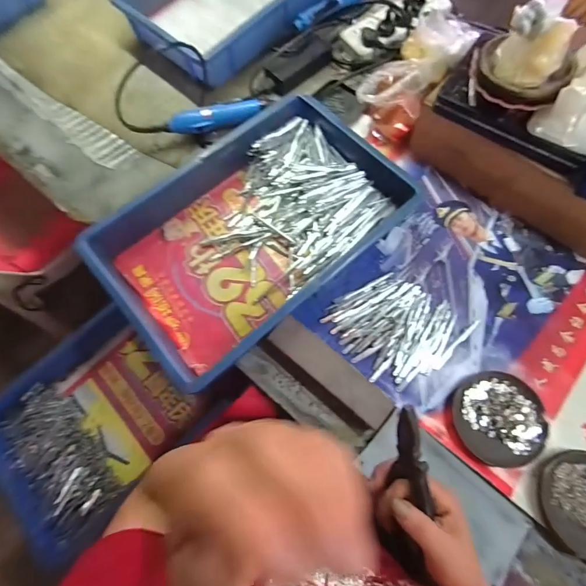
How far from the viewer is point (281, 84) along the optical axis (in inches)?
26.29

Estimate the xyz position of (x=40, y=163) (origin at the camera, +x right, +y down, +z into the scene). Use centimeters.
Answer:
(-47.1, -24.2, 65.6)

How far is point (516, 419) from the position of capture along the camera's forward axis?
451mm

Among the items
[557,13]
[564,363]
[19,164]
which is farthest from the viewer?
[19,164]

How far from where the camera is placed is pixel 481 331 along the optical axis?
51.1cm

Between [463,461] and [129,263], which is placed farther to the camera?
[129,263]

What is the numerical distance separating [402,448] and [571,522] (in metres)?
0.273

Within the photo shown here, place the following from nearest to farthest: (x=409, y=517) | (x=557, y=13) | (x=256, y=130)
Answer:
(x=409, y=517)
(x=557, y=13)
(x=256, y=130)

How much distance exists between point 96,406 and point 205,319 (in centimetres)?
32.6

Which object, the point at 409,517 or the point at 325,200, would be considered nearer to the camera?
the point at 409,517

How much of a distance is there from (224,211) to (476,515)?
1.821 feet

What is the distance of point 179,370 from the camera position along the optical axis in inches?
16.82

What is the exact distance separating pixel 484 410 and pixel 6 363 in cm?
142.3

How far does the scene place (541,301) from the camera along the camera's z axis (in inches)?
20.64

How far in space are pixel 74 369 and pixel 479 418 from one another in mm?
700

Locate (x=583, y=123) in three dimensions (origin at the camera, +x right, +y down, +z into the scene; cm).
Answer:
(38.6, -22.4, 46.6)

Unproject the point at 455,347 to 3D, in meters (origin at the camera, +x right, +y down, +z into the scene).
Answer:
(0.233, 0.078, 0.506)

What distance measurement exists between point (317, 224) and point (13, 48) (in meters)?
0.812

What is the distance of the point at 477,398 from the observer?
47.2cm

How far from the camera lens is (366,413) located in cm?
45.7

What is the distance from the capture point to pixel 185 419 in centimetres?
64.7

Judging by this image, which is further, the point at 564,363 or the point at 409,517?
the point at 564,363

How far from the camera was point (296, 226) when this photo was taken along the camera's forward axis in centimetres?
56.4
